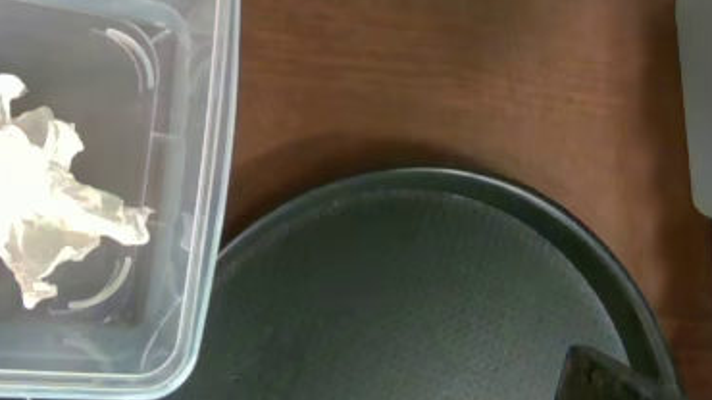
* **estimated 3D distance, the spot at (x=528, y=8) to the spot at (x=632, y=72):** 9.4 centimetres
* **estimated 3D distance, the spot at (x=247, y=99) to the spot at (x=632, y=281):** 26.8 centimetres
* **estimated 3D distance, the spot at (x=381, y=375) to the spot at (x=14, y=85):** 25.6 centimetres
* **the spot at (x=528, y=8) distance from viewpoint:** 43.9 centimetres
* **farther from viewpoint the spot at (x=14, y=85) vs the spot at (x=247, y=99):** The spot at (x=247, y=99)
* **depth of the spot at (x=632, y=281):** 42.6 centimetres
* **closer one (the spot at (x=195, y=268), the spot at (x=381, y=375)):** The spot at (x=195, y=268)
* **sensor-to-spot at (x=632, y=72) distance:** 47.2 centimetres
